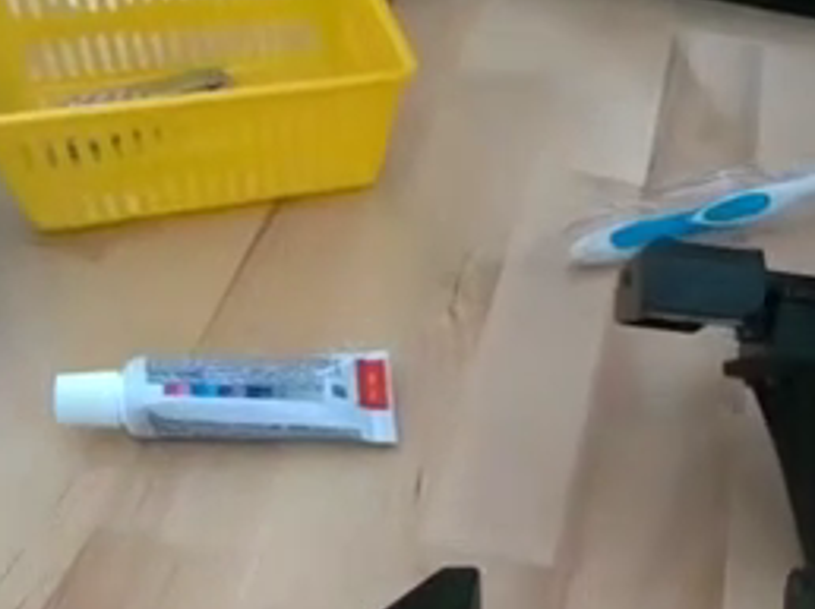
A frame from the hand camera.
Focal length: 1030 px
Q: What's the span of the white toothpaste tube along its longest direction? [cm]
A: 10 centimetres
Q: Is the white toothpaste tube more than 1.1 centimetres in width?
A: Yes
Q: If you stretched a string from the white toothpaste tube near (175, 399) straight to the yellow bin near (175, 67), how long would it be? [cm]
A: 20 centimetres
